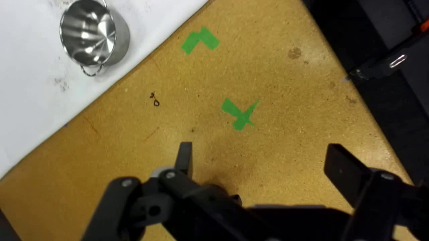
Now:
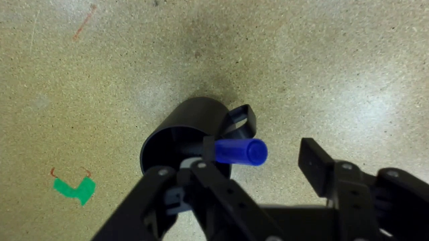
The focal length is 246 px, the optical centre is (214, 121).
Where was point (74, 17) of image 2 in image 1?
[145, 131]
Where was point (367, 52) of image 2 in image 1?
[308, 171]
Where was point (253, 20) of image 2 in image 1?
[245, 146]
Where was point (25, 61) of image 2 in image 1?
[112, 149]
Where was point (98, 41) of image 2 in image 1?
[157, 144]
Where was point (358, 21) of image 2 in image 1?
[301, 155]
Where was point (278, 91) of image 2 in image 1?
[259, 186]
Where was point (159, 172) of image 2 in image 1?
on the gripper
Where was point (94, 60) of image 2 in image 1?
[152, 154]
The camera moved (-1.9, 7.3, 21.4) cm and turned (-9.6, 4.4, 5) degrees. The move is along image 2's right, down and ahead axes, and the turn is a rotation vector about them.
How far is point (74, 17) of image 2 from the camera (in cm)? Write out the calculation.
Match in image 1: (145, 131)
Lens distortion: small
Without the rotation = (145, 131) rotated by (9.6, -4.4, -5) degrees = (123, 96)
Shift in y = 96 − 17 = 79 px
Pixels from centre = 96 − 121 = -25 px
Depth = (focal length × move down − pixels from centre × move ahead) / shift = (246 × 7.3 − (-25) × 21.4) / 79 = (1795.8 − (-535)) / 79 = 2330.8 / 79 = 29.5 cm
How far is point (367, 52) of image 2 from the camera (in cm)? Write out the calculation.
Match in image 1: (308, 171)
Lens distortion: small
Without the rotation = (308, 171) rotated by (9.6, -4.4, -5) degrees = (288, 121)
Shift in x = 288 − 367 = -79 px
Pixels from centre = 288 − 214 = 74 px
Depth = (focal length × move right − pixels from centre × move ahead) / shift = (246 × (-1.9) − 74 × 21.4) / (-79) = (-467.4 − 1583.6) / (-79) = -2051 / (-79) = 26.0 cm
